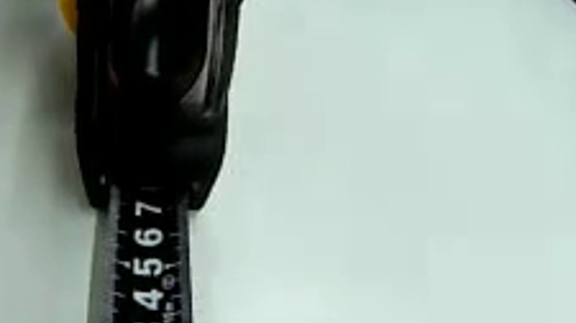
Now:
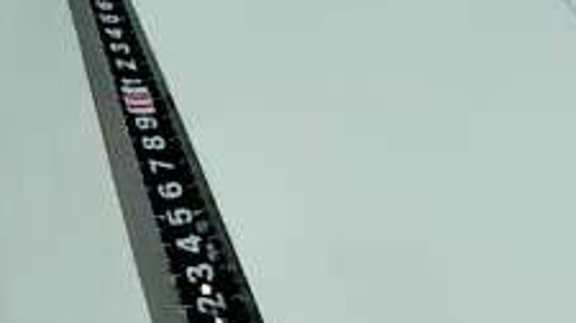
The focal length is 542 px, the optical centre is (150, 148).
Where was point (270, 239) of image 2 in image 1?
out of view
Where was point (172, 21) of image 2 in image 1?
out of view
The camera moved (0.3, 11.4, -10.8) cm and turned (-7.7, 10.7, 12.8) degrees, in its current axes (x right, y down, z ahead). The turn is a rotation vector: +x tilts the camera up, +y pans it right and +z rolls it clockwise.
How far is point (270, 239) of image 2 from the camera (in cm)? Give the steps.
In image 1: out of view, so can't triangulate
Estimated depth ≈ 18.3 cm
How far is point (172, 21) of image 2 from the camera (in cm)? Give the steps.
In image 1: out of view, so can't triangulate
Estimated depth ≈ 25.3 cm
